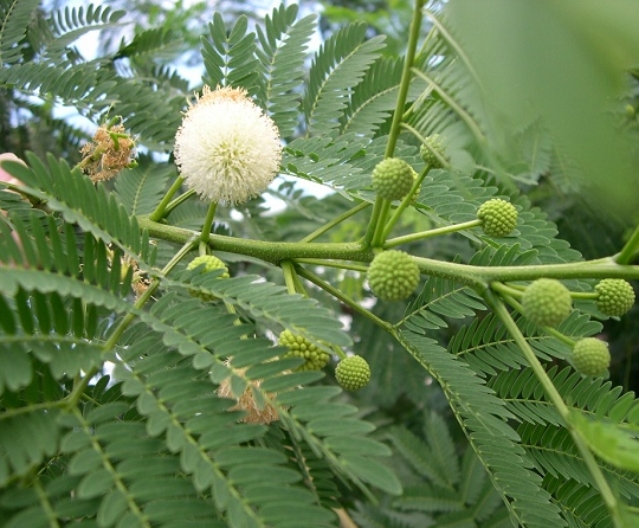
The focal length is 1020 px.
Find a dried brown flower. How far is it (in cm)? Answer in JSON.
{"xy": [108, 153], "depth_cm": 23.9}
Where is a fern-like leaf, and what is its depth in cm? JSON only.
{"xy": [283, 64], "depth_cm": 25.5}
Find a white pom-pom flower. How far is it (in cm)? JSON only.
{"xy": [227, 147], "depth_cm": 20.7}
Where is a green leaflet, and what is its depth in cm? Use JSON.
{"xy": [337, 76], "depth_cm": 26.0}
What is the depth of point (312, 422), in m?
0.173
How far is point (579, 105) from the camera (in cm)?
13.0
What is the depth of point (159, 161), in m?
0.281
